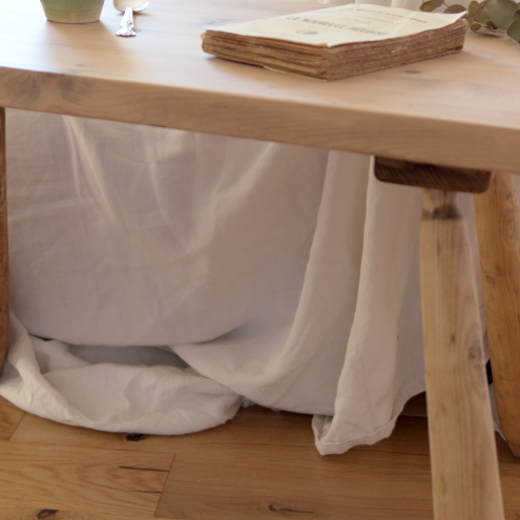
**I need to know which is nearer the camera, point x=385, y=246 or point x=422, y=39.**
point x=422, y=39

**am i right that the worn book page at x=341, y=25 is further from camera than point x=96, y=387
True or false?**
False

**What's the depth of the eucalyptus sprig at x=486, y=15 in this frame? In m, please. Leave out the unit.**
1.49

**Point x=277, y=431 is less than 3 m from camera, true? True or false?**
True

**Kindly provide the distance between the worn book page at x=341, y=25 and the eucalyptus sprig at x=486, y=15. In m, please. Leave out the unit.**
0.17

